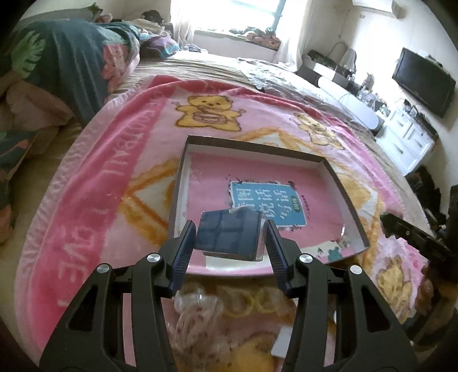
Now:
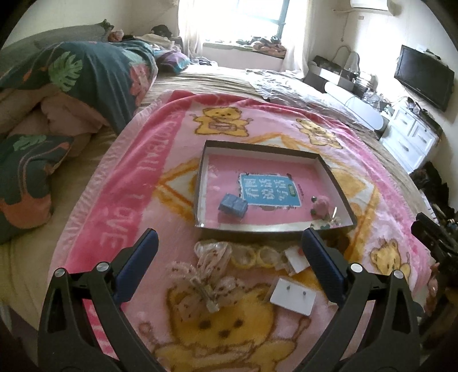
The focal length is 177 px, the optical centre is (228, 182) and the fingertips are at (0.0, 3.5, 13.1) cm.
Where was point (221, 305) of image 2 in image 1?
[211, 370]
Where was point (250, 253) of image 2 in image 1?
[246, 297]
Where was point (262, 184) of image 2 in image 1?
[260, 197]
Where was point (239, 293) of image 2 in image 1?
[233, 353]
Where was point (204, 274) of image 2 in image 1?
[187, 343]
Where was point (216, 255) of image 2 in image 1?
[202, 318]
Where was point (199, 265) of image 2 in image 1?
[180, 329]
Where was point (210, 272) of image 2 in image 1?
[195, 341]
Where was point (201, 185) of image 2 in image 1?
[179, 197]
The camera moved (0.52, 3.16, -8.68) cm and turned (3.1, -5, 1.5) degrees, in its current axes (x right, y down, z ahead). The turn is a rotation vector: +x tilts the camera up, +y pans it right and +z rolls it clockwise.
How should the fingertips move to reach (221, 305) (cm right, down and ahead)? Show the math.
Same point in image 1: (211, 370)
Lens distortion: too large to triangulate
Depth ≈ 16.7 cm
Right of the camera ≈ -0.8 cm
Down from the camera ≈ 14.2 cm
Offset = (right, down, depth) - fingertips = (-0.8, 14.2, 16.7) - (0.0, 3.5, 13.1) = (-0.8, 10.7, 3.6) cm
Between the fingers? no
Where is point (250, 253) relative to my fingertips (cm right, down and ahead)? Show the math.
Same point in image 1: (246, 297)
Lens distortion: too large to triangulate
Depth ≈ 24.0 cm
Right of the camera ≈ 3.2 cm
Down from the camera ≈ 10.2 cm
Offset = (right, down, depth) - fingertips = (3.2, 10.2, 24.0) - (0.0, 3.5, 13.1) = (3.2, 6.7, 10.9) cm
Between the fingers? no
